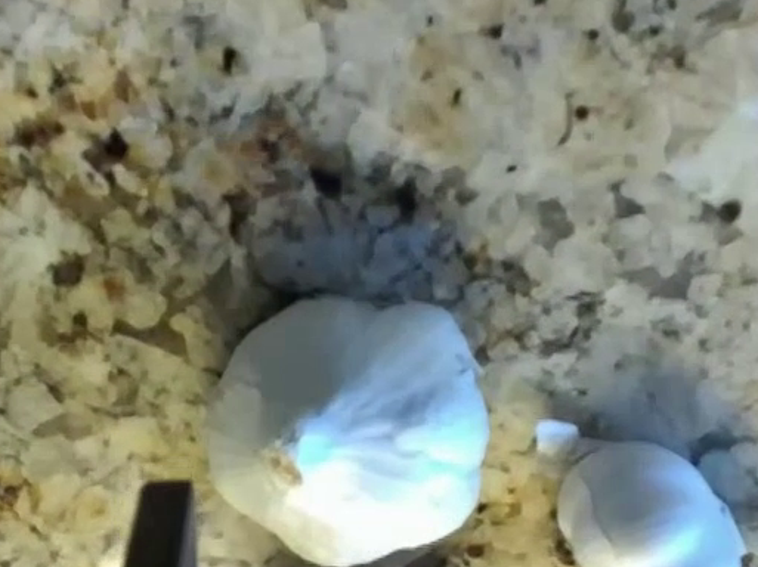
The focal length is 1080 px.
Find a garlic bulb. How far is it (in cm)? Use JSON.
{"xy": [347, 412], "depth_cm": 21.6}
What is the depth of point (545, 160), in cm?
23.1
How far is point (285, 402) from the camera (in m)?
0.218
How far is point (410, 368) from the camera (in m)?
0.222
